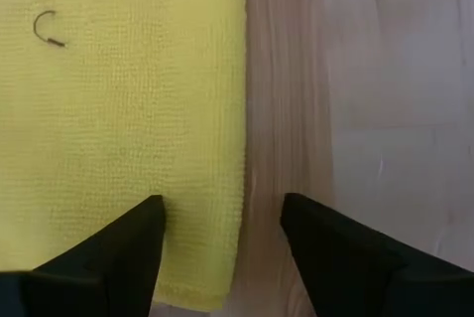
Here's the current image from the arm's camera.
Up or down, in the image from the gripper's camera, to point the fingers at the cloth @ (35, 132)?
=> up
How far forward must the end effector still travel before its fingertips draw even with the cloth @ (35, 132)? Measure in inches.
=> about 0.3 in
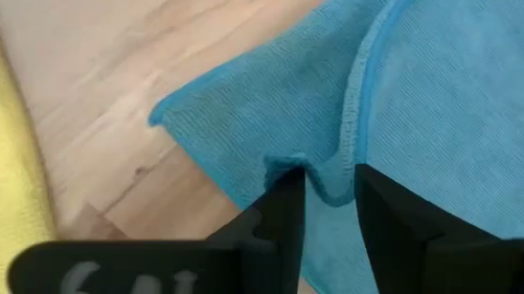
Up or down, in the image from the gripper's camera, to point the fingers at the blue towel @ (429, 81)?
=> up
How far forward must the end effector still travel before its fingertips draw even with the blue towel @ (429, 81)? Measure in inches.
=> about 3.7 in
